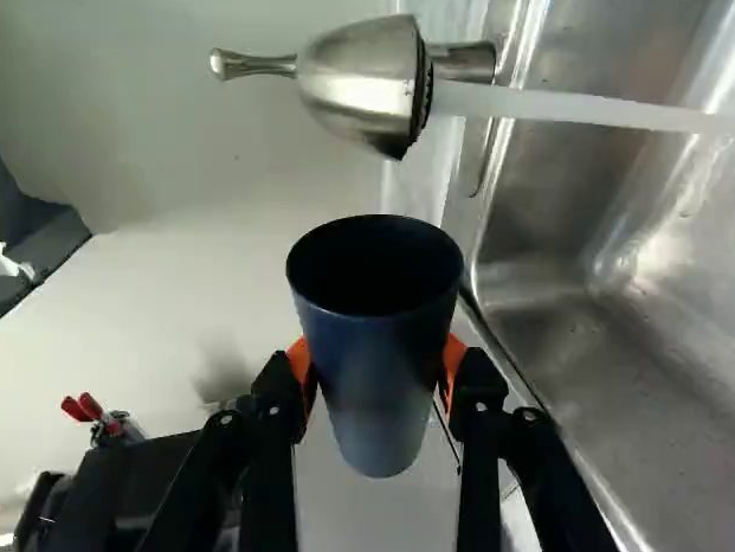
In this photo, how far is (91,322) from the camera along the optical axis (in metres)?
0.50

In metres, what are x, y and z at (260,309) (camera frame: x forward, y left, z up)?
(0.559, 0.208, -0.067)

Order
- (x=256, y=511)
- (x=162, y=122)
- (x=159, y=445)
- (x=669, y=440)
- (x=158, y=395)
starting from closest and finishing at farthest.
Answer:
(x=256, y=511) < (x=669, y=440) < (x=162, y=122) < (x=159, y=445) < (x=158, y=395)

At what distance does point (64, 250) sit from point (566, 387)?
614mm

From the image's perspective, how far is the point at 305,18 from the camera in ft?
1.10

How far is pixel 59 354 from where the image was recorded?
521 millimetres

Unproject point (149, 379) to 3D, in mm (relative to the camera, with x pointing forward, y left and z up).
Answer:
(603, 462, -221)

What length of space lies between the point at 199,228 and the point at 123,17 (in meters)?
0.24

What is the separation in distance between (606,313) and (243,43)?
55.8cm

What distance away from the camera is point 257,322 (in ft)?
1.89

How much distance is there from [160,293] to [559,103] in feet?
1.92

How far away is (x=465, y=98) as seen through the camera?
11.8 centimetres

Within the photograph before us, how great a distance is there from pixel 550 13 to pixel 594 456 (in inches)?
15.33

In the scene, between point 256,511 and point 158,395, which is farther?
point 158,395

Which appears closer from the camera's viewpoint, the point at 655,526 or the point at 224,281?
the point at 655,526

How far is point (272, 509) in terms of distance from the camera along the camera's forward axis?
8.5 cm

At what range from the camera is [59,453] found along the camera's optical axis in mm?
679

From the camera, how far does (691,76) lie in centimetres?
27.1

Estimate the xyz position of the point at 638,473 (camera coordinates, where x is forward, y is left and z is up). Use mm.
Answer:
(223, -233, -169)

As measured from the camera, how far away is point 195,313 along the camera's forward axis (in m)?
0.53

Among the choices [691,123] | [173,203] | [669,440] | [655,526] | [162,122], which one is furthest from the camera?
[173,203]

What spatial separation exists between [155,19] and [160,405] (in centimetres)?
71.8
